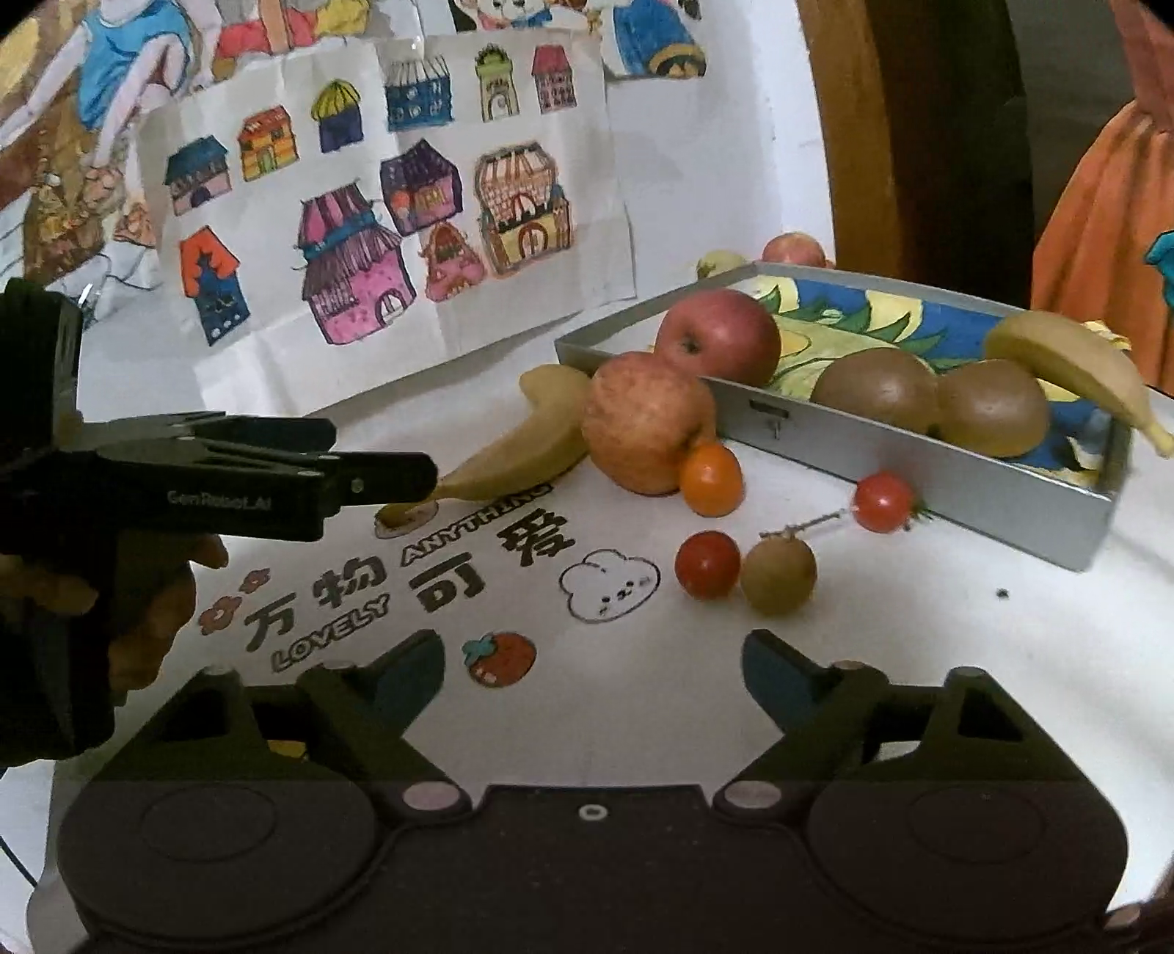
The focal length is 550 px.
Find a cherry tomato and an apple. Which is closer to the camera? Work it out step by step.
Cherry tomato: at (706, 558), depth ~ 19.7 cm
Apple: at (646, 412), depth ~ 23.0 cm
Depths: 19.7 < 23.0
Closer: cherry tomato
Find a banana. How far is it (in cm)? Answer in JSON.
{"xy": [1049, 352], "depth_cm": 18.0}
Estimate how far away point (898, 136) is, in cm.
38.6
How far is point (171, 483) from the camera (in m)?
0.122
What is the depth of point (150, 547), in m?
0.150
